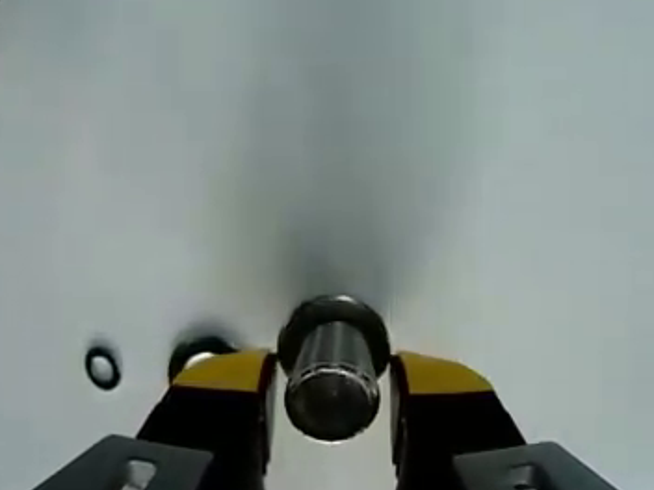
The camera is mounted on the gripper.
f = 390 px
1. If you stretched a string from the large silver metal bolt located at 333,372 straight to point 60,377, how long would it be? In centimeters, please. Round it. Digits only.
14
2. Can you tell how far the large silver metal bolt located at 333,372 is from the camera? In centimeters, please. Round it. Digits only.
7
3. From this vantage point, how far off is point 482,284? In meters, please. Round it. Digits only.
0.14
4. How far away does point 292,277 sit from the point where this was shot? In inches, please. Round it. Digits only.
5
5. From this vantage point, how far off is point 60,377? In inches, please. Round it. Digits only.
6
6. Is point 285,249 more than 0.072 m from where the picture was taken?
yes
